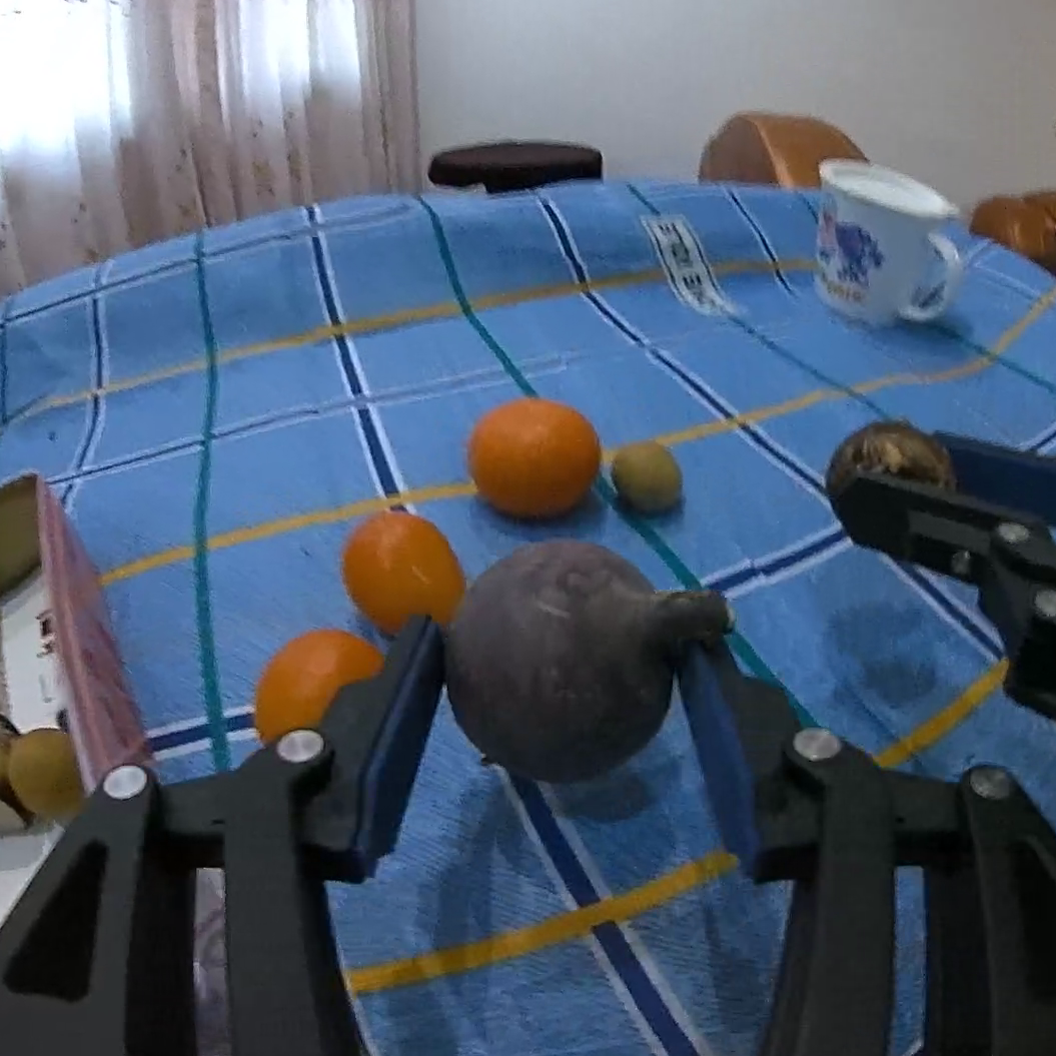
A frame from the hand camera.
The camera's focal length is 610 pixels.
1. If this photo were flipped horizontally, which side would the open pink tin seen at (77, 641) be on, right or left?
Right.
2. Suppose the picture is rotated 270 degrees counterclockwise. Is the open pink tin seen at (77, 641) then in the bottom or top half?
Top.
